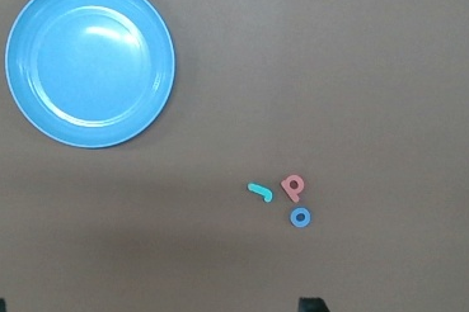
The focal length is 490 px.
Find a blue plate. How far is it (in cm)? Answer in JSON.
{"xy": [88, 50], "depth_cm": 59.7}
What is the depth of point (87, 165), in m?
0.615
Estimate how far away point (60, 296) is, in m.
0.631
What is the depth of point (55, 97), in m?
0.601
